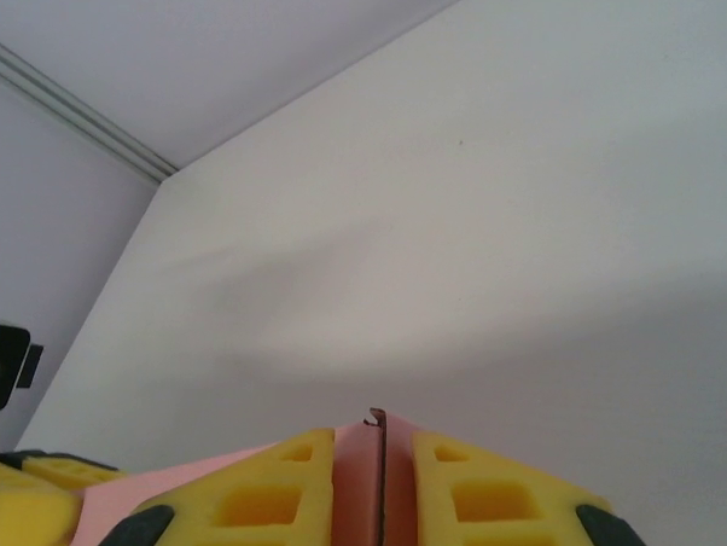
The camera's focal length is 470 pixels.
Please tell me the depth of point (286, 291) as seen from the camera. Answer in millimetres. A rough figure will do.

331 mm.

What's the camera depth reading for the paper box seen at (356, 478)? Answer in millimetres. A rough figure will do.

74 mm.

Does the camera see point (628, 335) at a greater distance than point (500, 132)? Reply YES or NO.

NO.

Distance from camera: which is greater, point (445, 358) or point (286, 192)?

Point (286, 192).

